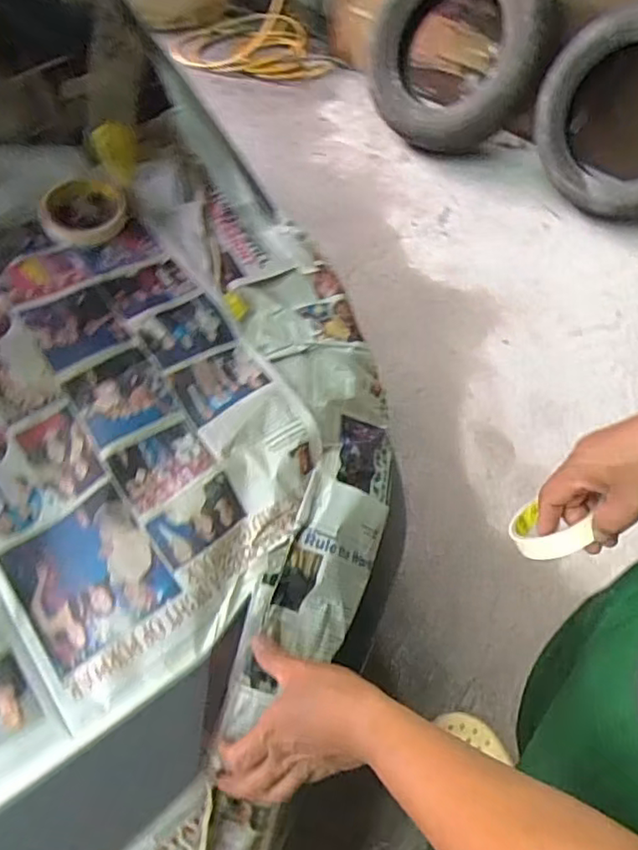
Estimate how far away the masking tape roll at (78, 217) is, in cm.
69.1
